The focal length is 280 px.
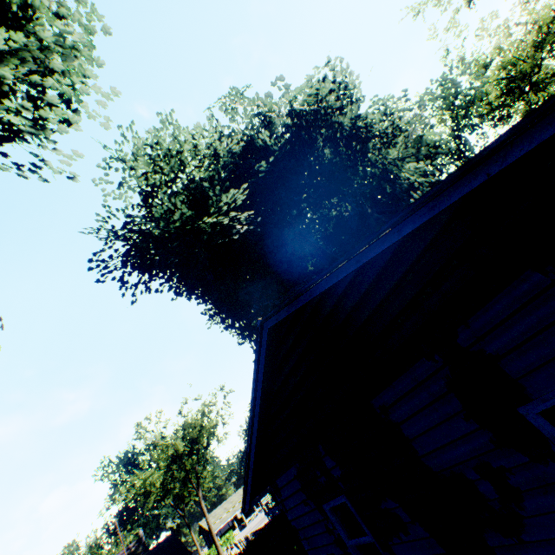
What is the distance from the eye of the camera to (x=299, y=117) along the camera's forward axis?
1619cm

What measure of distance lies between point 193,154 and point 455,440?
1616 cm

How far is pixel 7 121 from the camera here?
5.78m

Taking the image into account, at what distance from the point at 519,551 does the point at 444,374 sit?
2151mm

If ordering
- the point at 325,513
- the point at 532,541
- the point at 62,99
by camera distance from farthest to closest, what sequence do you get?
the point at 62,99 > the point at 325,513 > the point at 532,541

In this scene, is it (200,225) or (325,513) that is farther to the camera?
(200,225)

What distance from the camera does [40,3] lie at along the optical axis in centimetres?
633

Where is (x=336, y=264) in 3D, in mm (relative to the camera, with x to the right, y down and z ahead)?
(761, -175, 3605)

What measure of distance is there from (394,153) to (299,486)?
16.8m

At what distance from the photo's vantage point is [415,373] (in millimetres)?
3756

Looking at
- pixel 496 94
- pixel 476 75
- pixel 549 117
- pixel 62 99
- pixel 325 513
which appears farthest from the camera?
pixel 496 94

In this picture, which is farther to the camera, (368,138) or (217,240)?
(368,138)

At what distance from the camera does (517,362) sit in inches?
113

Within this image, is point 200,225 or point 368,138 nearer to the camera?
point 200,225

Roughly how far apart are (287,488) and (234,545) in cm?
3742

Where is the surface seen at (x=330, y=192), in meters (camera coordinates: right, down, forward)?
(3.18, -5.09, 16.53)

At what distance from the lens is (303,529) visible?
22.7 feet

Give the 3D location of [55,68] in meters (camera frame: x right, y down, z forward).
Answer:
(-4.83, -4.55, 6.02)

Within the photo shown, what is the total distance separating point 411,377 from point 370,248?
1.95 meters

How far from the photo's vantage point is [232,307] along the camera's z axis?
22922 millimetres

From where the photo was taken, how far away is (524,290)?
2.71 meters

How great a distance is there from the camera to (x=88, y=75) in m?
8.59

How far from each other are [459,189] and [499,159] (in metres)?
0.34
